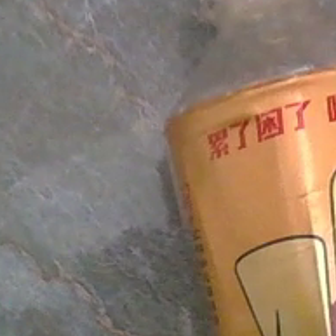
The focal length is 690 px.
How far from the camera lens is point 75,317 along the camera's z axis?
19.1 centimetres

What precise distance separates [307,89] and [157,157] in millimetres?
71

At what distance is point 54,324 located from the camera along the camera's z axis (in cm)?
19.0

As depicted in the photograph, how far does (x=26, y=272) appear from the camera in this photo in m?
0.19

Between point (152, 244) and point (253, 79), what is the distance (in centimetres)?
6.9

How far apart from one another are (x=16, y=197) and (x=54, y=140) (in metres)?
0.02

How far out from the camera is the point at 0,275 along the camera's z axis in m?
0.19

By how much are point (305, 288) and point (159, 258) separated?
0.07 metres

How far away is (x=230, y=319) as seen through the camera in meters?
0.14

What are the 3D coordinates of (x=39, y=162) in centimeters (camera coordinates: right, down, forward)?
(-3.4, -0.2, 19.7)

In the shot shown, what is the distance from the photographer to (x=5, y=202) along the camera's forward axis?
0.20m

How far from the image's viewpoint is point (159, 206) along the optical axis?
0.642 feet

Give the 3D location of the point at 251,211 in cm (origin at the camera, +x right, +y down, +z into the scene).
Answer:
(1.7, 0.9, 13.8)

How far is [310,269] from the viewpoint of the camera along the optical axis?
13.1 centimetres

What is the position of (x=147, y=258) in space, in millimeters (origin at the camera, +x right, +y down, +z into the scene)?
(-5, 25, 194)

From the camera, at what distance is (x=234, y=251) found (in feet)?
0.46
